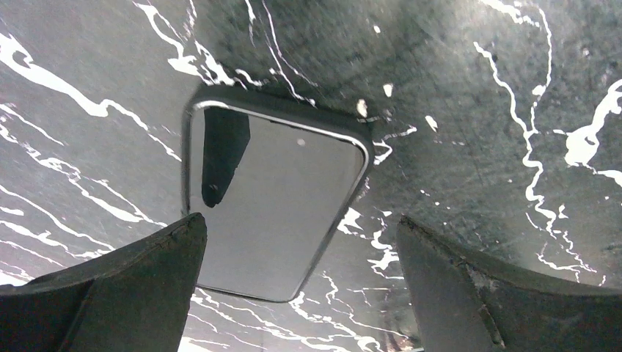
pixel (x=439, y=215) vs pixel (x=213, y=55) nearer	Pixel (x=213, y=55)
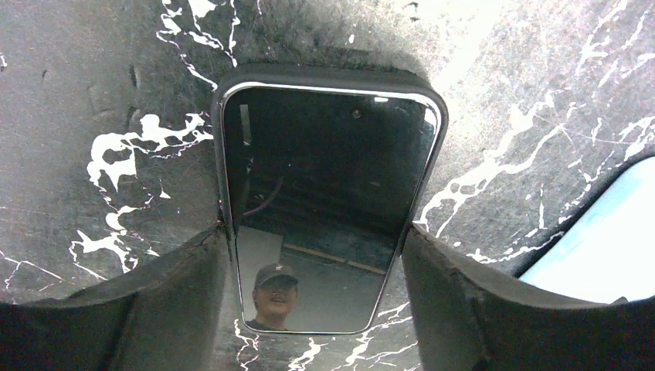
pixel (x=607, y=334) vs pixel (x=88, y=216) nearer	Pixel (x=607, y=334)
